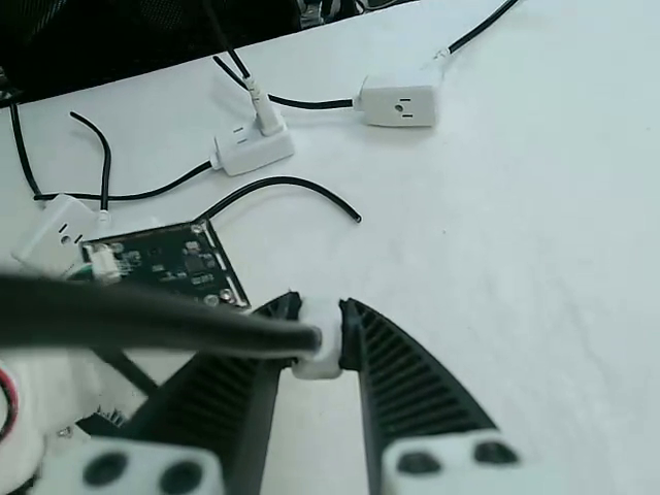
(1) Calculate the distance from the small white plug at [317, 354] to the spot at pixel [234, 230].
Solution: 6.7 in.
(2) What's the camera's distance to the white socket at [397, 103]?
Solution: 10.6 in.
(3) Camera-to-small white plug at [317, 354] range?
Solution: 4.6 in.
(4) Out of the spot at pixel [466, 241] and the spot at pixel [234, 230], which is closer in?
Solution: The spot at pixel [466, 241].
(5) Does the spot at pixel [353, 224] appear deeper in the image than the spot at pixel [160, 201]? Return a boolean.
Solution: False
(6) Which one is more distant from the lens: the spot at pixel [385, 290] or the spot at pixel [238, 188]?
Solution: The spot at pixel [238, 188].
